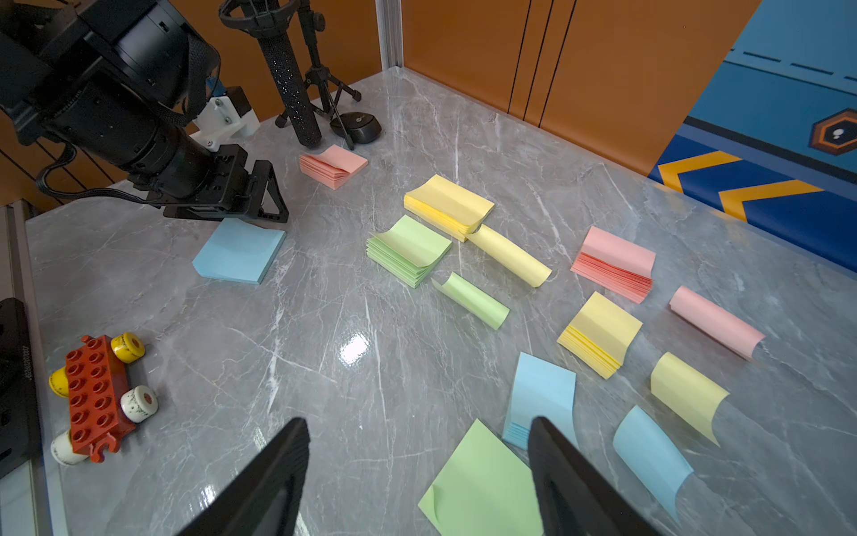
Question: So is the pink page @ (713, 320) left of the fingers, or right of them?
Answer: Hmm, right.

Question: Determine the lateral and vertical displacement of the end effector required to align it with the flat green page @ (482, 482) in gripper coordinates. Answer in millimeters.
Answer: You'd move 47 mm to the right and 158 mm down.

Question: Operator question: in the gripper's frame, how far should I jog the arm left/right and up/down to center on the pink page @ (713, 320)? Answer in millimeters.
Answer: To line the gripper up with the pink page @ (713, 320) in its own frame, it should move 300 mm to the right and 99 mm down.

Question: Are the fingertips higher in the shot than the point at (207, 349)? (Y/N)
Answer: N.

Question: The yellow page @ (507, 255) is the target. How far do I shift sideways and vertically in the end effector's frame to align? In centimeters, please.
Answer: The alignment correction needed for the yellow page @ (507, 255) in the gripper frame is 10.4 cm to the right and 6.8 cm down.

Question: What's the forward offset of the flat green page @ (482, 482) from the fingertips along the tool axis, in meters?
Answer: 0.075 m or so.

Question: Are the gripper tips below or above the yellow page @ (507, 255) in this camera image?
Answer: In the camera image, the gripper tips are below the yellow page @ (507, 255).

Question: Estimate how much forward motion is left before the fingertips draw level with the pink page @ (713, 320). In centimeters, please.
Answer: 18.9 cm or so.

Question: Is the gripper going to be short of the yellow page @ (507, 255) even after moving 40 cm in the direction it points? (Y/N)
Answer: N

